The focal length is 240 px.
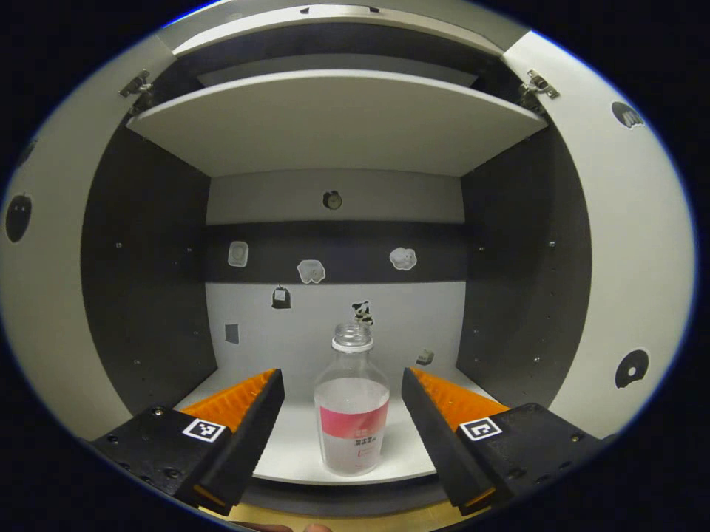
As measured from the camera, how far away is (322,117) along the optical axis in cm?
23.2

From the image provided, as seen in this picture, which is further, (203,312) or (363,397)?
(203,312)

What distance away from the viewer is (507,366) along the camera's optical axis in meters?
0.255

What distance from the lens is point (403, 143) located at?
300 mm

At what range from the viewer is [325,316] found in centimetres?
39.5

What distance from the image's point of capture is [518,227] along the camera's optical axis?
26.4 centimetres

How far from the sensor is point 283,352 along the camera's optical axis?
39.1 cm

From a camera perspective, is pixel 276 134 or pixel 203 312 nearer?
pixel 276 134

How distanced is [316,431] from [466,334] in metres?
0.316

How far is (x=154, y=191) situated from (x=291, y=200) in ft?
0.776

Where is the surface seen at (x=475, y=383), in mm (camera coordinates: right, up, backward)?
(213, -228, -323)

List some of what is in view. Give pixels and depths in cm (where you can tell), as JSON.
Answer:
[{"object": "shelf", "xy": [336, 122], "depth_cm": 24.4}, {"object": "cabinet floor", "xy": [298, 451]}, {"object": "bottle", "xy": [351, 406], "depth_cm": 14.4}]

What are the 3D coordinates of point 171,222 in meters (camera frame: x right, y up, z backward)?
(-0.277, 0.078, -0.275)

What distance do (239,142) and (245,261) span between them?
0.231m

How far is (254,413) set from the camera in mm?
87

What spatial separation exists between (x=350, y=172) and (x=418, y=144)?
142 millimetres

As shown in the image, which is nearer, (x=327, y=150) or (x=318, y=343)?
(x=327, y=150)

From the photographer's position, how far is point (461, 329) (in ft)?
1.331
